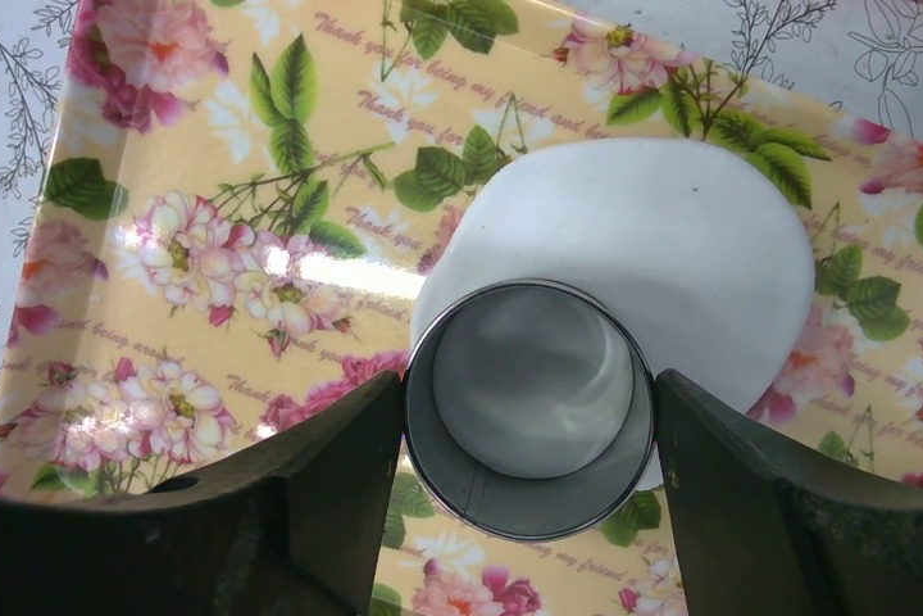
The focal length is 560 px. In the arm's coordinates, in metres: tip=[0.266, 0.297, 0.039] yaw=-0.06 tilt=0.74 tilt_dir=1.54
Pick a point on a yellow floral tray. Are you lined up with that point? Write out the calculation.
Yellow floral tray: at (289, 131)
Spot straight below the gripper: (530, 364)
Offset right in the image ≈ -0.075 m
Offset up in the image ≈ 0.073 m
Image right, in the arm's axes = (cos(yaw), sin(yaw)) = (cos(-0.06), sin(-0.06)) = (0.998, -0.060)
Image up, in the arm's axes = (-sin(yaw), cos(yaw)) = (0.060, 0.998)
Move = offset right × image right + offset up × image up = -0.075 × (0.998, -0.060) + 0.073 × (0.060, 0.998) = (-0.070, 0.077) m
New position = tip + move = (0.266, 0.297) + (-0.070, 0.077) = (0.196, 0.374) m
Distance to move = √((-0.070)² + 0.077²) = 0.104 m
Lined up (within 0.02 m)? 0.104 ≥ 0.02, so no
